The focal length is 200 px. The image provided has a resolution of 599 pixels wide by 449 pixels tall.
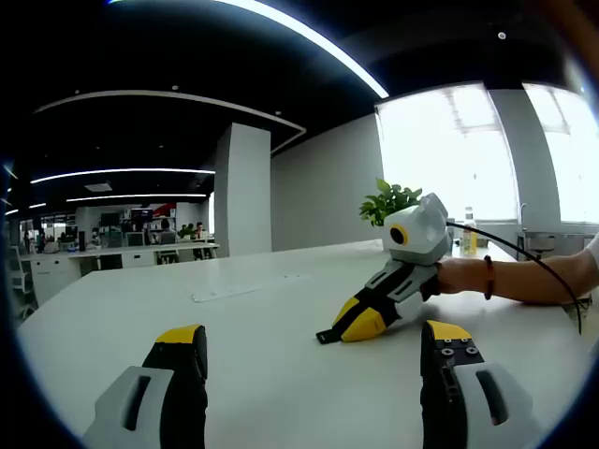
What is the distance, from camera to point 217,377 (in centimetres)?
12.9

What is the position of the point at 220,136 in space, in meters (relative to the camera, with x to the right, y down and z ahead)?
(-1.564, -1.750, 2.967)

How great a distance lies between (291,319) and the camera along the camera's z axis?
10.40 inches

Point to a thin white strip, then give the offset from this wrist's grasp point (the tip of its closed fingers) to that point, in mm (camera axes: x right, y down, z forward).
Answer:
(225,294), offset (-168, 72, 244)

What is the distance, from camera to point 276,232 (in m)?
3.96

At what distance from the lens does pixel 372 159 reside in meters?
2.44

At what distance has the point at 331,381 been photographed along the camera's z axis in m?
0.13

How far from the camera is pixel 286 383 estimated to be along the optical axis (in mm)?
130

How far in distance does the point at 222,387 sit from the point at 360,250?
91.7 cm

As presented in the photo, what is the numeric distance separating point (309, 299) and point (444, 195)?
2.21 metres

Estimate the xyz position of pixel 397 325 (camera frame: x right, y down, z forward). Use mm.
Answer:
(115, 117, 218)

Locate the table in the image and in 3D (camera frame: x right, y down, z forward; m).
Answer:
[243,346], at (-0.072, 0.126, 0.189)

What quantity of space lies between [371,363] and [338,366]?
0.03 meters

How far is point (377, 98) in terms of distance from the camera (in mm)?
2248

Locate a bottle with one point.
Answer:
[468,235]

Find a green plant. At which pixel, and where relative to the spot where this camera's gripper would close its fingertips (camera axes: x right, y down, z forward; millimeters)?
(388, 201), offset (393, -209, 773)

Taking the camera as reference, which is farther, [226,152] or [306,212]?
[306,212]

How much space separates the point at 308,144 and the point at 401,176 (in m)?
1.80

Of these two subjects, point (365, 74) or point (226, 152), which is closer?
point (365, 74)

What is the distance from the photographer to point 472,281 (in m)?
0.19
